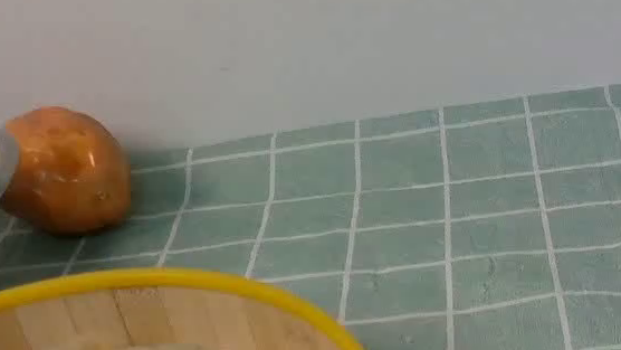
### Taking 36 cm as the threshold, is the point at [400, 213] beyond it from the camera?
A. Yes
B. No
A

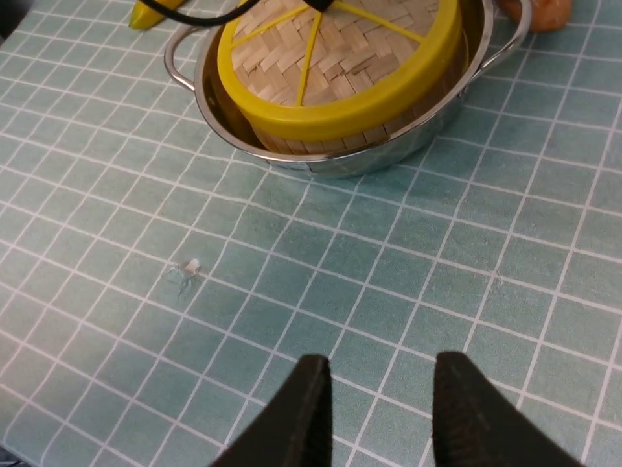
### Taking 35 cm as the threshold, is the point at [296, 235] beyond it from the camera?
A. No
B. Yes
B

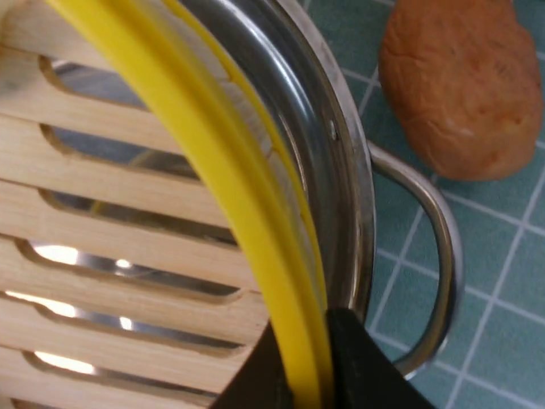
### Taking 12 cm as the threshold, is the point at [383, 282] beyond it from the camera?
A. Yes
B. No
A

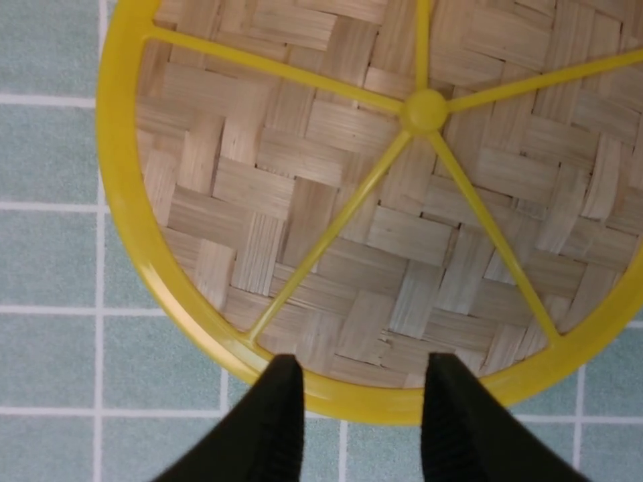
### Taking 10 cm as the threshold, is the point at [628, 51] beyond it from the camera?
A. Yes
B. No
A

